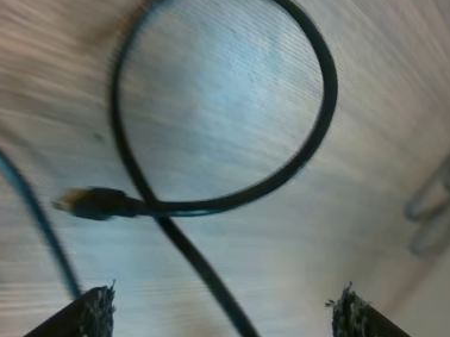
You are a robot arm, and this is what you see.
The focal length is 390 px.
Q1. Sideways adjustment for the small plug at column 92, row 203, in mm? Use a full sentence.
A1. Centering the tool tip on the small plug at column 92, row 203 calls for a sideways translation of 59 millimeters left.

Q2. Along the gripper's pointing direction, would the small plug at column 92, row 203 lie beyond a 30 millimeters advance? Reply YES or NO.
A2. YES.

